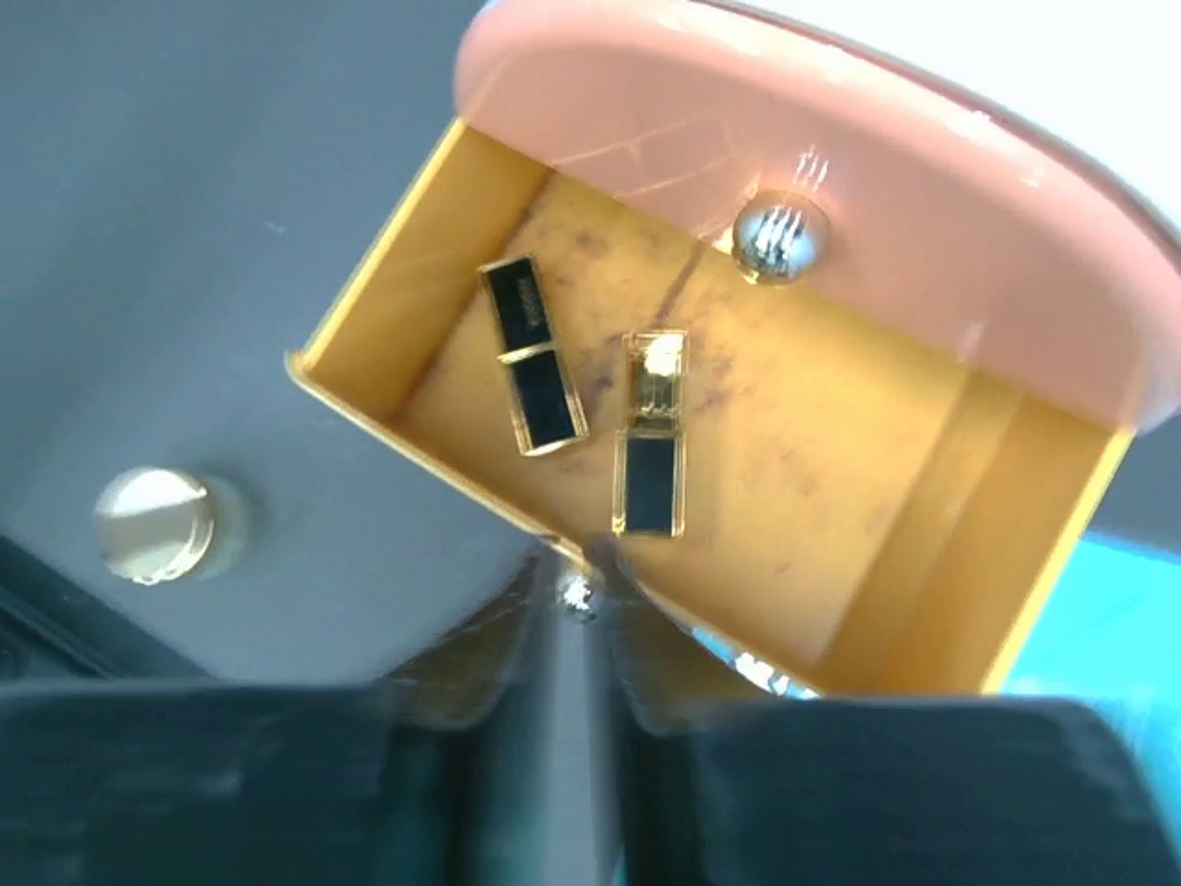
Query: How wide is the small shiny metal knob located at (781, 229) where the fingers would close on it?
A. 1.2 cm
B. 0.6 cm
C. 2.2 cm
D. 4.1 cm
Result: C. 2.2 cm
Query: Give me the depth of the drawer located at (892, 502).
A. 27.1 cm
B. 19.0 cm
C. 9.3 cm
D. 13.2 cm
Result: A. 27.1 cm
